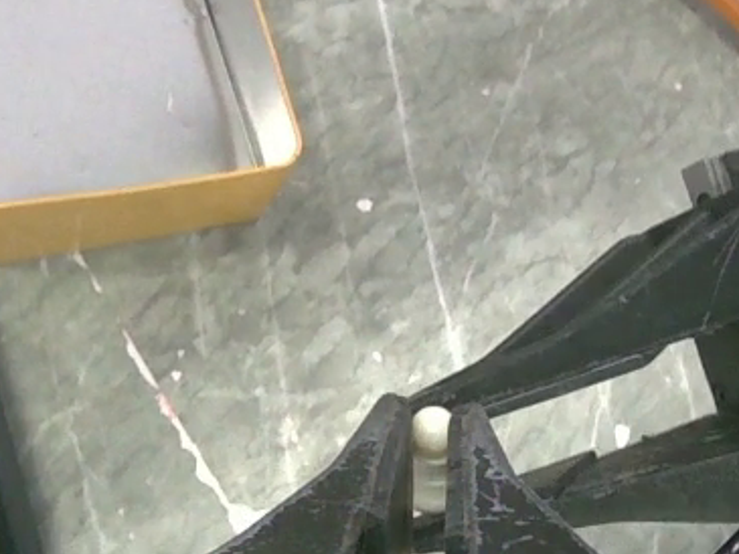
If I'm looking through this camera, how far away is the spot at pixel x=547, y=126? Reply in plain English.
0.444m or so.

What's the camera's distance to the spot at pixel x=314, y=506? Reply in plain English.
The camera is 0.095m from the spot at pixel x=314, y=506.

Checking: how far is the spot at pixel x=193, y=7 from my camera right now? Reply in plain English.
That's 0.386m.

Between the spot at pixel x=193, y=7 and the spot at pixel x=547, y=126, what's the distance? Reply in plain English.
Just about 0.179m.

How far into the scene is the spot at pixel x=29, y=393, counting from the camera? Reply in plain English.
Its depth is about 0.314m.

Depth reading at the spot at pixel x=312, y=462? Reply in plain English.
Estimated at 0.341m.

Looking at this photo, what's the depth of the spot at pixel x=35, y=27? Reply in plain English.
The camera is 0.357m from the spot at pixel x=35, y=27.

